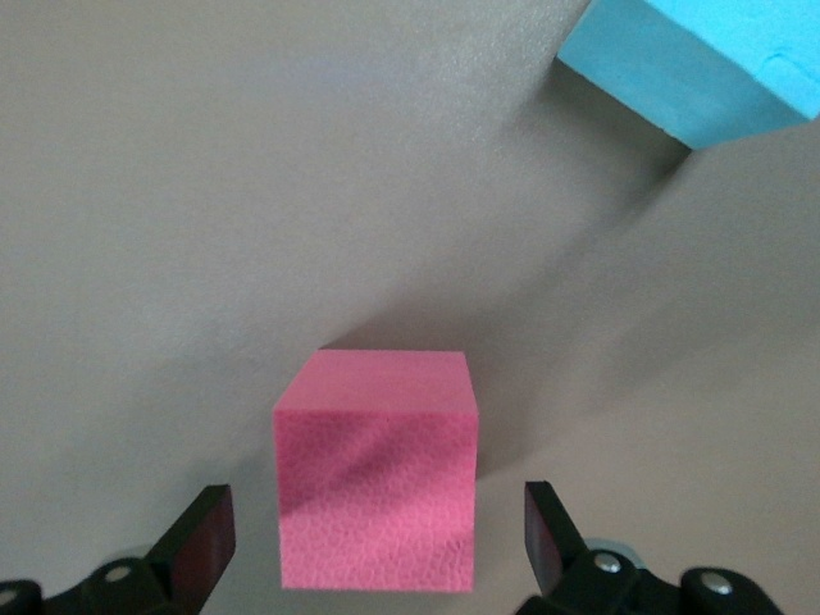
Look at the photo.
1. Once the image is turned upside down by a half-turn rotation, is the light pink block at (x=377, y=426) on the right or left of the light-blue cube at (x=715, y=71)?
right
2. To correct an aim that landed on the light-blue cube at (x=715, y=71) when the light pink block at (x=377, y=426) was the target, which way in the image should it move, right or left?
left
